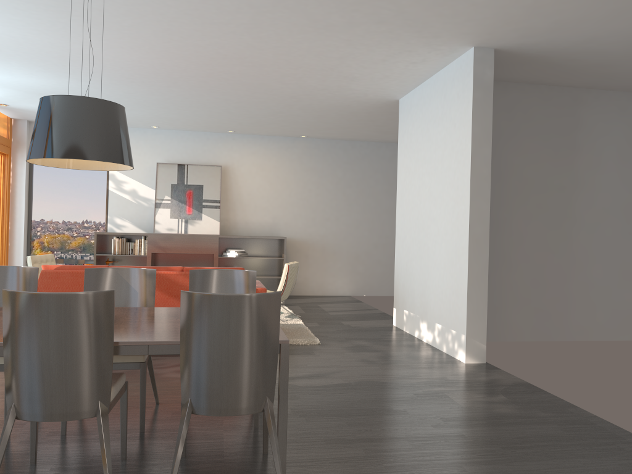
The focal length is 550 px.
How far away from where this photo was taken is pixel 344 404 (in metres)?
4.01

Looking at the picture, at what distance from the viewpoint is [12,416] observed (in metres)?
2.43

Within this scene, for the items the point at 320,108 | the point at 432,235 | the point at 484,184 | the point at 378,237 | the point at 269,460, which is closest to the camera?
the point at 269,460

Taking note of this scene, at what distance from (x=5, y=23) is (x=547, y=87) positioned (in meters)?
5.99

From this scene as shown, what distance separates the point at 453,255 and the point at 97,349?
412 cm

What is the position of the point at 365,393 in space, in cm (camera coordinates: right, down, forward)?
(39, 127, 431)

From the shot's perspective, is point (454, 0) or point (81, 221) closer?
point (454, 0)

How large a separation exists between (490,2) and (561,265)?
3664mm

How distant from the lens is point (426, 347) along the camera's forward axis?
20.3ft

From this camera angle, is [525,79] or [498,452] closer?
[498,452]

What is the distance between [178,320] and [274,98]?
514cm

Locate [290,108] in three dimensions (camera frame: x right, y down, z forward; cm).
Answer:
(-39, -189, 840)

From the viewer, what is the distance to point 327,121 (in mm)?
9248

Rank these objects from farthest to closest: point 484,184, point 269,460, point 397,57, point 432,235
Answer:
point 432,235 > point 397,57 > point 484,184 > point 269,460

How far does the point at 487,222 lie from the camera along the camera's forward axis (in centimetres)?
547

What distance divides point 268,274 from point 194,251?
5.08 feet

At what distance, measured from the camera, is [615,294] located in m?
6.91

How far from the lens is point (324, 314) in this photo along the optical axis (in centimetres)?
845

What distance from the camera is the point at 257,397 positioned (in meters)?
2.60

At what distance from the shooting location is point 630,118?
6.94 meters

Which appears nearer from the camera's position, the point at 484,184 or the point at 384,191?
the point at 484,184

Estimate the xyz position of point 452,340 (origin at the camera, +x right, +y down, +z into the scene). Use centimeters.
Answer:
(143, 114, 574)

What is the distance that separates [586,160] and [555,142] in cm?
47
